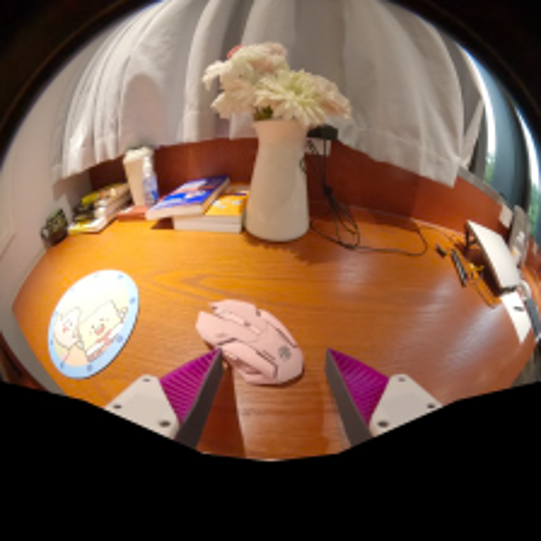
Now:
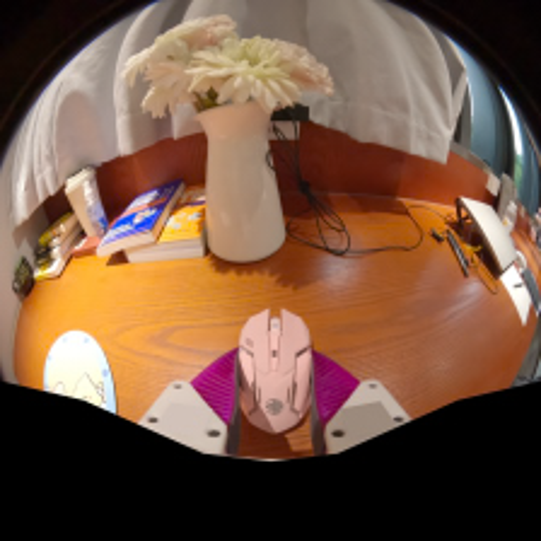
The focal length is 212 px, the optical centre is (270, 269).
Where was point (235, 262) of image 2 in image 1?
[265, 239]
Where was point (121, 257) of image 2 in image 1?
[168, 223]
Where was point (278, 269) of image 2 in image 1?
[298, 249]
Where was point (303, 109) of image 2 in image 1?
[332, 130]
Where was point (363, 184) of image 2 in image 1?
[381, 202]
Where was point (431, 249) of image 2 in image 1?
[433, 260]
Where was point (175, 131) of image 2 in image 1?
[231, 133]
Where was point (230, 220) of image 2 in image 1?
[267, 205]
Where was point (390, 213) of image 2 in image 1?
[401, 228]
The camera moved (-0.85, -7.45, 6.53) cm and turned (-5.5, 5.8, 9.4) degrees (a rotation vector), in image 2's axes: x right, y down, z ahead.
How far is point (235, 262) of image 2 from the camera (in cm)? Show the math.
Match in image 1: (265, 239)
Lens distortion: small
Without the rotation = (265, 239) rotated by (5.5, -5.8, -9.4) degrees = (237, 221)
Disparity in y = 221 - 262 = -41 px
Pixels from centre = 221 - 269 = -48 px
Depth = (focal length * move down - pixels from centre * move ahead) / disparity = (212 * (-7.45) - (-48) * 6.53) / (-41) = (-1579.4 - (-313.44)) / (-41) = -1265.96 / (-41) = 30.9 cm
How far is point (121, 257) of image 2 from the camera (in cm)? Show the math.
Match in image 1: (168, 223)
Lens distortion: too large to triangulate
Estimated depth ~ 33.5 cm
